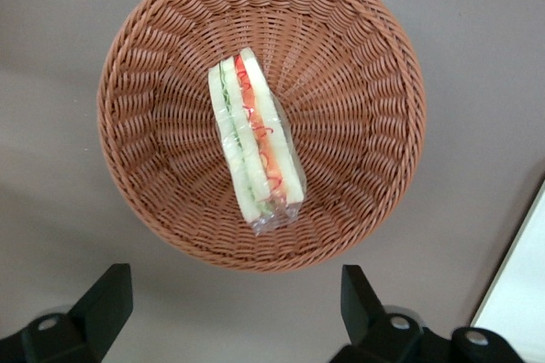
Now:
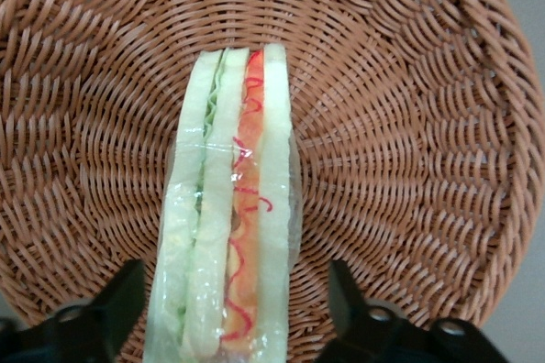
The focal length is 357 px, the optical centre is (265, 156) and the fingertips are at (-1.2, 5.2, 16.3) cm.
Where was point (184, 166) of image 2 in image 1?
[225, 129]
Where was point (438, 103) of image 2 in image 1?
[369, 72]
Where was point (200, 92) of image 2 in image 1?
[217, 91]
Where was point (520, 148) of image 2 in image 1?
[409, 97]
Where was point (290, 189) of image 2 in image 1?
[278, 118]
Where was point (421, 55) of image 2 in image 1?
[357, 46]
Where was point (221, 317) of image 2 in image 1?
[268, 184]
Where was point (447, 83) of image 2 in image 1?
[372, 61]
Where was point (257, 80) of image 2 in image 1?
[243, 72]
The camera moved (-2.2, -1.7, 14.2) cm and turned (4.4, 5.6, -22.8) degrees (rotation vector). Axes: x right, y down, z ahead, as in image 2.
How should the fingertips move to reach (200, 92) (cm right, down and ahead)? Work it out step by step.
Match in image 1: (217, 91)
Lens distortion: small
With the camera's turn undone = (217, 91) rotated by (-4.4, -5.6, 22.8) degrees = (207, 97)
Shift in x = 207 − 200 = 7 px, too small to triangulate
Depth ≈ 16.6 cm
Right of the camera = (x − centre x) × depth ÷ focal length = (200 − 265) × 16.6 ÷ 357 = -3.0 cm
Down from the camera = (y − centre y) × depth ÷ focal length = (92 − 156) × 16.6 ÷ 357 = -3.0 cm
From the fingertips = (right, down, depth) − fingertips = (-3.0, -3.0, 16.6) − (-1.2, 5.2, 16.3) = (-1.8, -8.2, 0.3) cm
Is that point where the fingertips would close? no
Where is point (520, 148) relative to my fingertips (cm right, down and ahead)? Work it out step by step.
Match in image 1: (409, 97)
Lens distortion: small
With the camera's turn undone = (409, 97) rotated by (-4.4, -5.6, 22.8) degrees = (376, 177)
Shift in x = 376 − 520 = -144 px
Pixels from centre = 376 − 265 = 111 px
Depth = (focal length × move right − pixels from centre × move ahead) ÷ shift = (357 × (-2.2) − 111 × 14.2) ÷ (-144) = (-785.4 − 1576.2) ÷ (-144) = -2361.6 ÷ (-144) = 16.4 cm
Right of the camera = (x − centre x) × depth ÷ focal length = (520 − 265) × 16.4 ÷ 357 = 11.7 cm
Down from the camera = (y − centre y) × depth ÷ focal length = (148 − 156) × 16.4 ÷ 357 = -0.4 cm
From the fingertips = (right, down, depth) − fingertips = (11.7, -0.4, 16.4) − (-1.2, 5.2, 16.3) = (12.9, -5.6, 0.1) cm
Is that point where the fingertips would close? no
